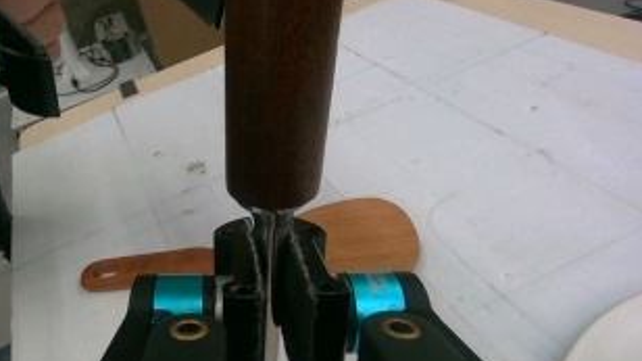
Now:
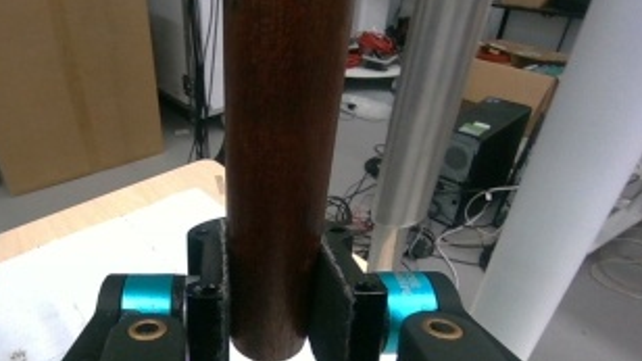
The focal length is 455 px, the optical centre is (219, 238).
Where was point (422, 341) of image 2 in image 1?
on the gripper
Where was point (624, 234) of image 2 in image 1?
out of view
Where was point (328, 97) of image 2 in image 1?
on the gripper
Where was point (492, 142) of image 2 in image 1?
out of view
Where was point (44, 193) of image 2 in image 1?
hidden
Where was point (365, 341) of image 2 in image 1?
on the gripper
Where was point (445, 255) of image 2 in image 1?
out of view
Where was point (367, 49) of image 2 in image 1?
out of view
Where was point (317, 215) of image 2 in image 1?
on the gripper
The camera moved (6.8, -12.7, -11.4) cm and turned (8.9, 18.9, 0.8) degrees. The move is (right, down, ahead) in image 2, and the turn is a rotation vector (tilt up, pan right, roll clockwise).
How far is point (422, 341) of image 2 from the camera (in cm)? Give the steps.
Same point in image 1: it moves with the camera, so can't triangulate
Depth by eye ≈ 6.3 cm
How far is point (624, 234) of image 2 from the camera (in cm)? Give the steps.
Same point in image 1: out of view, so can't triangulate
Depth by eye ≈ 162.3 cm
